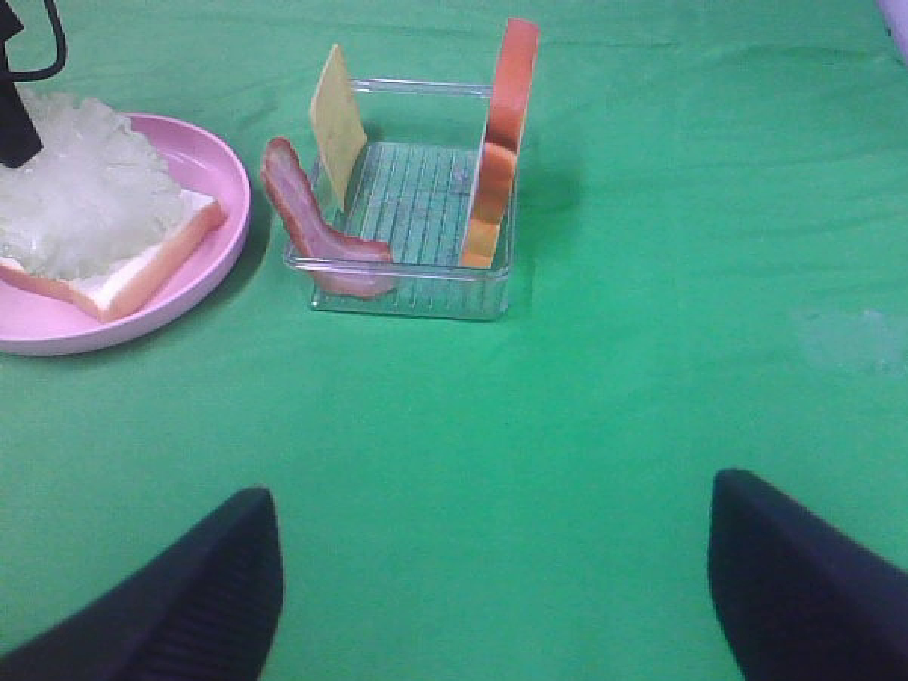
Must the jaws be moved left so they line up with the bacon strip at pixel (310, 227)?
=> Yes.
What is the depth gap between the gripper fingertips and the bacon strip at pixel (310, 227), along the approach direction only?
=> 34.6 centimeters.
